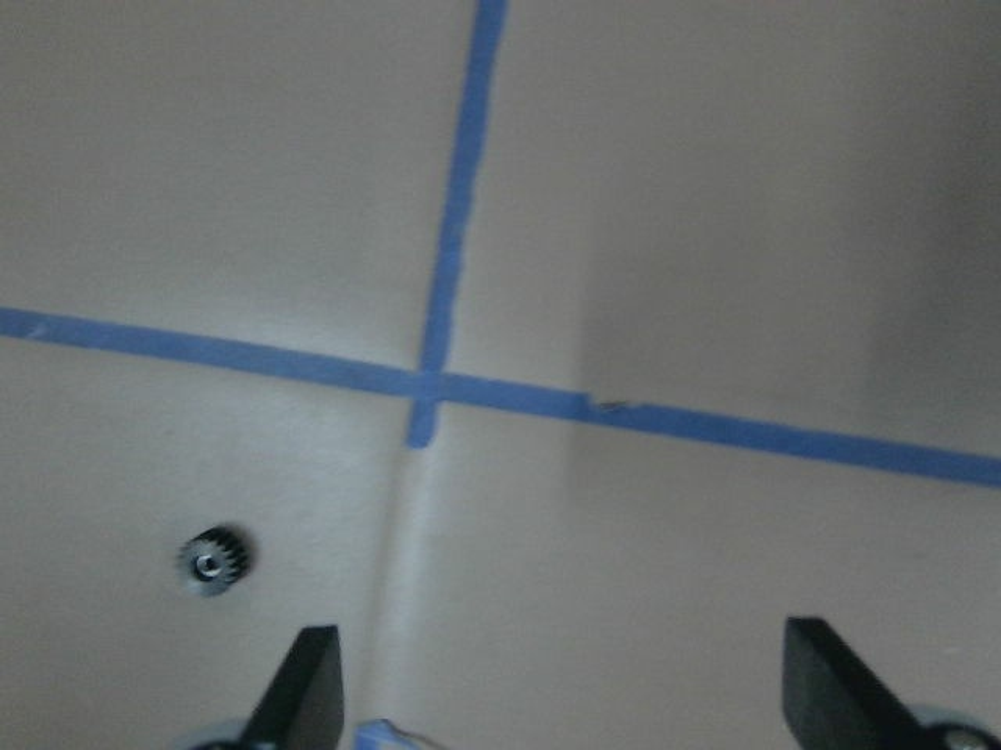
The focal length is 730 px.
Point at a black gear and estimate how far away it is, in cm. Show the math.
Location: (213, 561)
Edge pixels: (199, 535), (226, 588)
Apparent size = sqrt((226 - 199)^2 + (588 - 535)^2) = 59 px
Actual size: about 2.1 cm
Depth = focal length * actual size / apparent size = 730 * 2.1 / 59 = 26.0 cm
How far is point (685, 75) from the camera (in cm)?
23.1
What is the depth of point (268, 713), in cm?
11.3
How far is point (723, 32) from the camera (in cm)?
22.8
